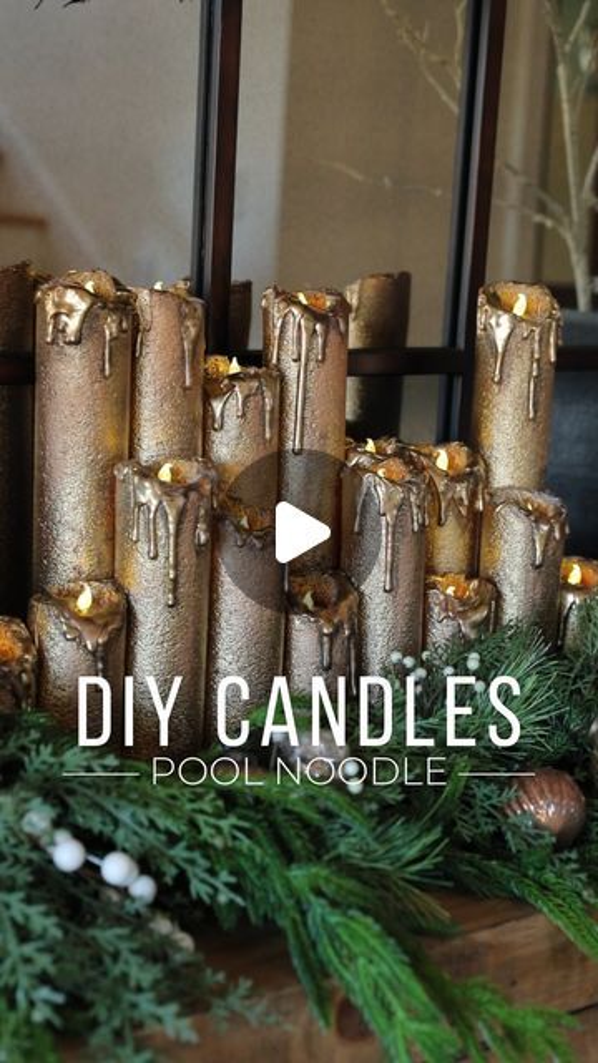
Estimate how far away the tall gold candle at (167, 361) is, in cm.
93.6
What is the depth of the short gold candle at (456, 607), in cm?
105.9
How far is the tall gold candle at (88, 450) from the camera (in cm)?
92.1
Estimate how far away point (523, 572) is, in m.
1.081
